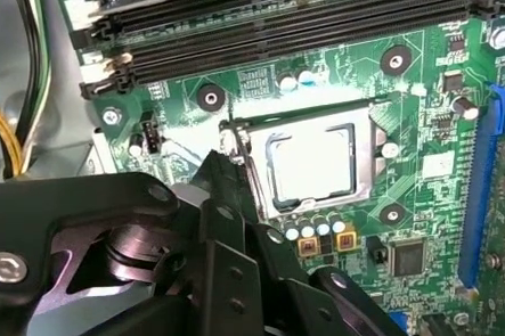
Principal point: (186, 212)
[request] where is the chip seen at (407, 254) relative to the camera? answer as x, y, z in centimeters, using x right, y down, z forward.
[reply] (11.3, 2.2, 23.0)
